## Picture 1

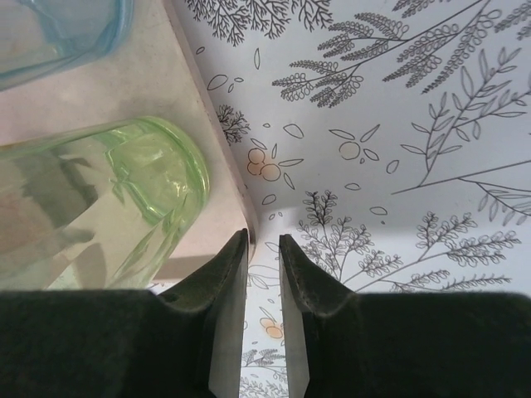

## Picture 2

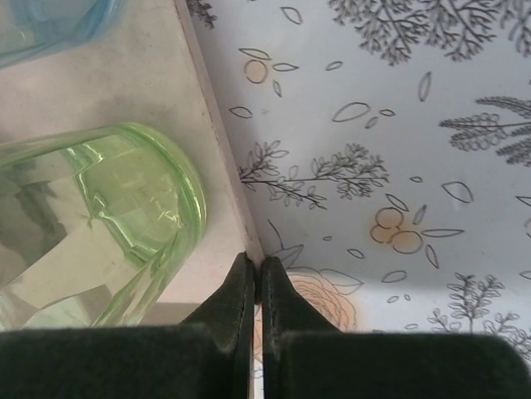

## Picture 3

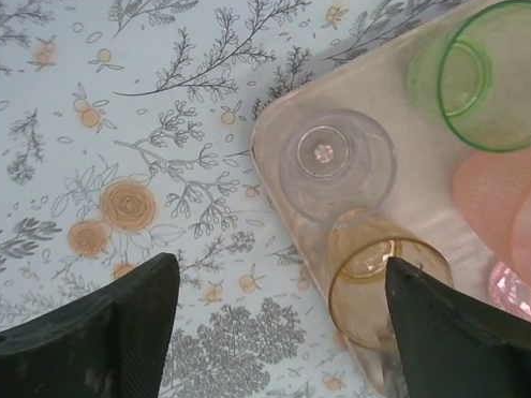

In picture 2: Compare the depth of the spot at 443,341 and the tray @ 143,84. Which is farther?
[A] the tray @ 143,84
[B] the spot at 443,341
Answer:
[A]
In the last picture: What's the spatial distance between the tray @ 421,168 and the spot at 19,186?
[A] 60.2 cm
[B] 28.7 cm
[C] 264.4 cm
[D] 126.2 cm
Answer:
[B]
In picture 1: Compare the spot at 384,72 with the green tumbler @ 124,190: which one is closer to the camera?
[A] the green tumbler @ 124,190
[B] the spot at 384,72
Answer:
[B]
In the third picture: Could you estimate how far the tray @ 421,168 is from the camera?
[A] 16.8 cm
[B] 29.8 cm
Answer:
[B]
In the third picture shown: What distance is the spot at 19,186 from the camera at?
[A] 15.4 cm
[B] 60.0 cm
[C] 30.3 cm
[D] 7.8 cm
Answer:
[C]
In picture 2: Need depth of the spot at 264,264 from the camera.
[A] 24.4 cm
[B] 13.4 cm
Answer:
[B]
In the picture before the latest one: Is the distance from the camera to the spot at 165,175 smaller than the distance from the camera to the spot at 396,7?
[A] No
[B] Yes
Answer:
[A]
